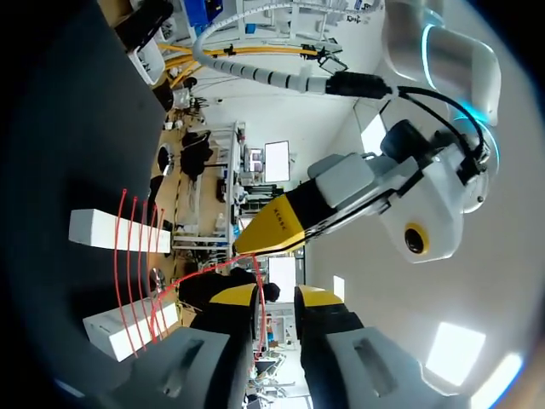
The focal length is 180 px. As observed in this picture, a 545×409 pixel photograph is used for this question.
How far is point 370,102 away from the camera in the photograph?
2.070 meters

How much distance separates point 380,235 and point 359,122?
1.832 meters

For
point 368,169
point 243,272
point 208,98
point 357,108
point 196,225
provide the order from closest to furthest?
point 368,169
point 243,272
point 196,225
point 208,98
point 357,108

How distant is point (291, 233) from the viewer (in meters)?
0.101

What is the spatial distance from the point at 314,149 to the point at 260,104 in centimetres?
210.5

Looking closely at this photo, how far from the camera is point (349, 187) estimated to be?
0.303 feet

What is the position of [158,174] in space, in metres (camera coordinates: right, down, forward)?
(-1.275, -0.371, 1.610)

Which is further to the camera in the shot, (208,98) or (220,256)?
(220,256)

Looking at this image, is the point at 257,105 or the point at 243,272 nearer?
the point at 243,272

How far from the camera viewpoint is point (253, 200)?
14.737 feet

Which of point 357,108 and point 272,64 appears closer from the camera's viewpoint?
point 272,64

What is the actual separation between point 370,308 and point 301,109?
344.8 centimetres

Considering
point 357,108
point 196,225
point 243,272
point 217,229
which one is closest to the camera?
point 243,272

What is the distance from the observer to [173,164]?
6.031 ft

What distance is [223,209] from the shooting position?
4.396 meters

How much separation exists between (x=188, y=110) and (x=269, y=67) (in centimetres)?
123.9

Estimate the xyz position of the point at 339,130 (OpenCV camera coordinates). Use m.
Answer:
(1.316, -1.643, 3.381)

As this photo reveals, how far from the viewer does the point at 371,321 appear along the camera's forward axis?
6.769 feet

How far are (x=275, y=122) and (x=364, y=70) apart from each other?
6.255ft

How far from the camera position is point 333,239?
13.106 feet

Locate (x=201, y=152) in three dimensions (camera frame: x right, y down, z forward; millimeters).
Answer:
(-782, -576, 1681)

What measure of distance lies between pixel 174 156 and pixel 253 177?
3.128 meters

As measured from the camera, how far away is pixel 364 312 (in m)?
2.339
